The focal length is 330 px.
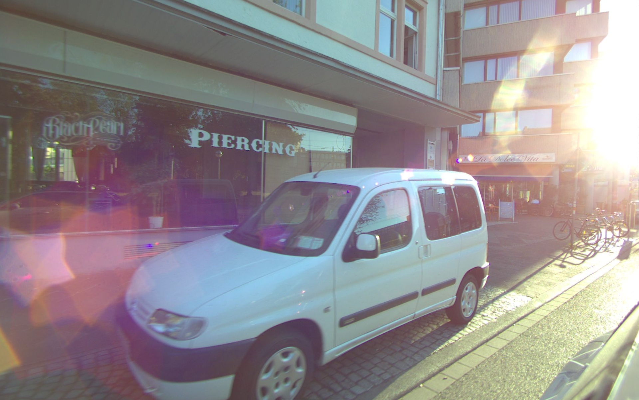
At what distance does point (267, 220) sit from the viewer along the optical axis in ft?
11.2

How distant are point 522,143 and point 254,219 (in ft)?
83.6

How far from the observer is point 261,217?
340 cm

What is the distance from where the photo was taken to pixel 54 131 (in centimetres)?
475

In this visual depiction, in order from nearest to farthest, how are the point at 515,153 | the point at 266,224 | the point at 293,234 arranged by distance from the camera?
the point at 266,224
the point at 293,234
the point at 515,153

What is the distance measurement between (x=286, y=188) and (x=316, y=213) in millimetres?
803

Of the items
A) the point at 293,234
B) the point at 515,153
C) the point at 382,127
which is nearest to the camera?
the point at 293,234

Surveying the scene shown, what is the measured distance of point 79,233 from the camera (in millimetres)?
4943

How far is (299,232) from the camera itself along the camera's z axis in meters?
4.03

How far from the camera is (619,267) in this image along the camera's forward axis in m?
7.38

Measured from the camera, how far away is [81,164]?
14053 mm

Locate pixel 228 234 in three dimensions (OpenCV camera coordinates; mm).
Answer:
(-892, 378, 3381)

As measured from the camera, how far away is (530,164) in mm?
23252

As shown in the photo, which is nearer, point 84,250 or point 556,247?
point 84,250

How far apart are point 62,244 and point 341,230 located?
4.13 metres

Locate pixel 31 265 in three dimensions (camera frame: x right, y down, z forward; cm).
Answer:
(-399, 94, 465)

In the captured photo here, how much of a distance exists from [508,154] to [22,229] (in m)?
26.2

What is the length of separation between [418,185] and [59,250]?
5068mm

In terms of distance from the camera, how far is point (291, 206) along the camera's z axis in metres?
3.07

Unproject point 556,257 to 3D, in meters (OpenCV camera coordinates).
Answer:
(5.91, 1.43, 8.09)

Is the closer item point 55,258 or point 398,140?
point 55,258

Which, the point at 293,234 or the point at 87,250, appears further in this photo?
the point at 87,250

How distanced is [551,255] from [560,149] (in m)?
18.3
